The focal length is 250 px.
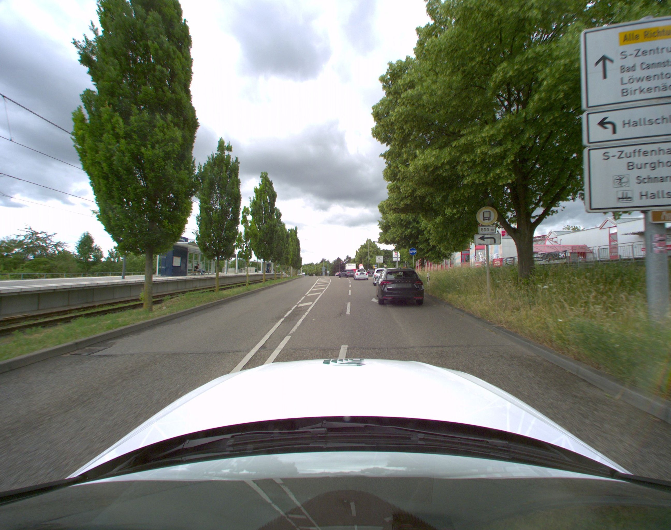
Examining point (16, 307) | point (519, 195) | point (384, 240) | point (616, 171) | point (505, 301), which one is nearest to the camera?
point (616, 171)

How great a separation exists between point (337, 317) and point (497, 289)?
17.3ft

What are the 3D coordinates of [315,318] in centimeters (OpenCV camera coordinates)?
(-74, 161, 746)

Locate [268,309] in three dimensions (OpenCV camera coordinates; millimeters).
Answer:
(-2651, 1696, 9331)

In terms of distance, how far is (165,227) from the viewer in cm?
917

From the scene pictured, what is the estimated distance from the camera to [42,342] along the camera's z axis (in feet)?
16.8

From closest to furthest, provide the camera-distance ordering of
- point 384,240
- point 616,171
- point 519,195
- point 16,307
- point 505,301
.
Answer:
point 616,171
point 505,301
point 519,195
point 16,307
point 384,240

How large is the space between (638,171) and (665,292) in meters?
3.45

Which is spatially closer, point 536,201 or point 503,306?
point 503,306

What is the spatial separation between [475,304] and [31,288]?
16.1 m

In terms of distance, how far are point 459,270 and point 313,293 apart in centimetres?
843

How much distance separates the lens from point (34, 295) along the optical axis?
10.4 metres

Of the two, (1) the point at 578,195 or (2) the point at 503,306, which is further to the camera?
(2) the point at 503,306

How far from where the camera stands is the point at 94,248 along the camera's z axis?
2845 cm

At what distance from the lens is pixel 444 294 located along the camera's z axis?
9967 millimetres

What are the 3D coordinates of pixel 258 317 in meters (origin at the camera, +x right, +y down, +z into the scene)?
(-2.55, 1.67, 7.88)

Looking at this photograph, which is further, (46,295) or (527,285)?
(46,295)

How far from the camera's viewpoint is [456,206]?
370 inches

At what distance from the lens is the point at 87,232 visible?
28494 mm

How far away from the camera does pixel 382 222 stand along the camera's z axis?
24.2m

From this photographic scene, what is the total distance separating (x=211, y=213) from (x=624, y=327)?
15.6 meters

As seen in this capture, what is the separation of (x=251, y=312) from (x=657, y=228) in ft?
147

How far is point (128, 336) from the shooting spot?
5812 millimetres
